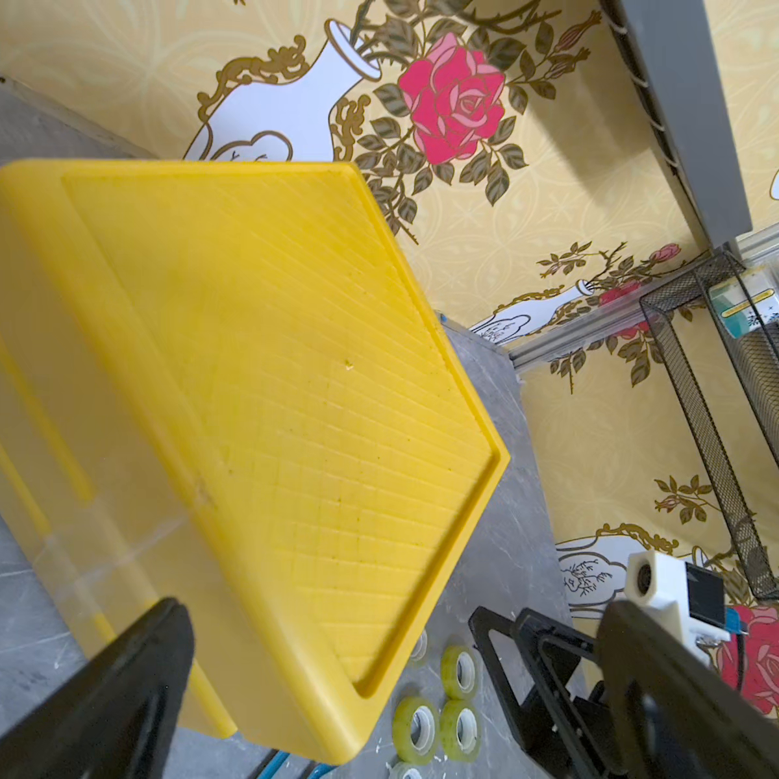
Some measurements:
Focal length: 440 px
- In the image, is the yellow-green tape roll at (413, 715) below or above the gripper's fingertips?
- below
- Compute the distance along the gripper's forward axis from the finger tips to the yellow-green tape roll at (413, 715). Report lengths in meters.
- 0.181 m
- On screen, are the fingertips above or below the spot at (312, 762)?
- above
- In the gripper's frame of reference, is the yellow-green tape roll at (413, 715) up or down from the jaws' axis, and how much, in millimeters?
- down 388 mm
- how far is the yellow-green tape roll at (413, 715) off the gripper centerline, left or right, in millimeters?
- right 25 mm
